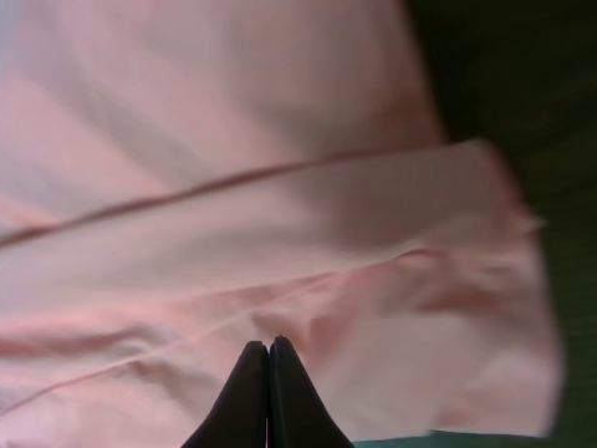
Can you tell if the point at (115, 260) is more than 0.37 m away from the camera?
no
From the camera, how far is the point at (355, 197)? Roughly is fine. Tell me briefly.
It's 0.17 m away.
The point at (435, 174) — depth? Roughly is fine. Tell me briefly.
I'd estimate 0.16 m.
Compute the depth of the point at (321, 319) in camera coordinates. Roughly is fine. Tell me briefly.
It's about 0.17 m away.
Find the distance between the point at (158, 90) and the camera. Roughly is fine. Tell me briefly.
It's 0.18 m away.
distance camera the point at (338, 422)
Roughly is fine. Tell me briefly.
It's 0.18 m away.
